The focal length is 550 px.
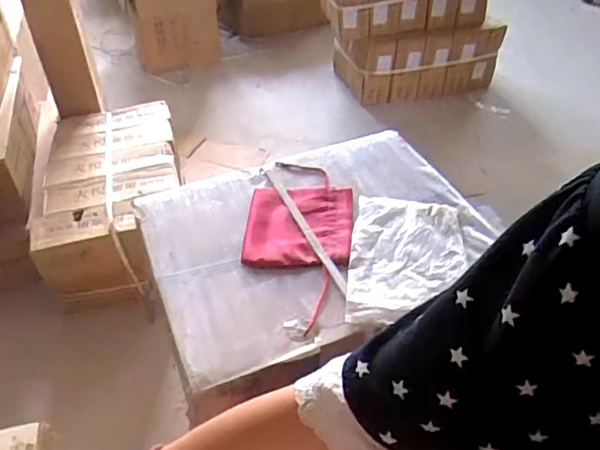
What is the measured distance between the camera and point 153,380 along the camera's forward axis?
1.552 metres

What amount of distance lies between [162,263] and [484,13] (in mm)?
2039

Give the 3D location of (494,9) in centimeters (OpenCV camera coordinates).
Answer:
(83.2, -92.1, 233.0)

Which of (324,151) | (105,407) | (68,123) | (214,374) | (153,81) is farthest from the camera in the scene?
(153,81)

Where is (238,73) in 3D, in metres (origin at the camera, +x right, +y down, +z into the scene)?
(-0.267, -0.656, 2.355)

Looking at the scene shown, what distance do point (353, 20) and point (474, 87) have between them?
63.5 centimetres

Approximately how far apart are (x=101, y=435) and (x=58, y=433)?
115 millimetres

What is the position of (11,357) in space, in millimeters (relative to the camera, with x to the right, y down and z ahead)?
(-849, 388, 1602)

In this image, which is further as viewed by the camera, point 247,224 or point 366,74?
point 366,74

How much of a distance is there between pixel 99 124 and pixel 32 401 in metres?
1.002

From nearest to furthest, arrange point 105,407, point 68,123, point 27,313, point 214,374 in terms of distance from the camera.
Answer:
point 214,374, point 105,407, point 27,313, point 68,123

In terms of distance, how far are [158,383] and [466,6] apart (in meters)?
1.969

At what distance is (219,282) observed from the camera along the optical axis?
0.728 metres

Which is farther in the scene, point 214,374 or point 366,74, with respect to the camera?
point 366,74

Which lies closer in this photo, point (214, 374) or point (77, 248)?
point (214, 374)

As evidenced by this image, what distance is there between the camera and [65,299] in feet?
5.595

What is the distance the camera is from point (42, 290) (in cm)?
172.7

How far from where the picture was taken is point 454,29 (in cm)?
229.2

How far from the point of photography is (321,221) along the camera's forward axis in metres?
0.802

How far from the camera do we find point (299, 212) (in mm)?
818

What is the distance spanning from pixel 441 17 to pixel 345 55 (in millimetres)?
435

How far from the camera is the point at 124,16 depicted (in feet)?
8.025

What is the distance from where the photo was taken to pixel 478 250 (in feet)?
2.422
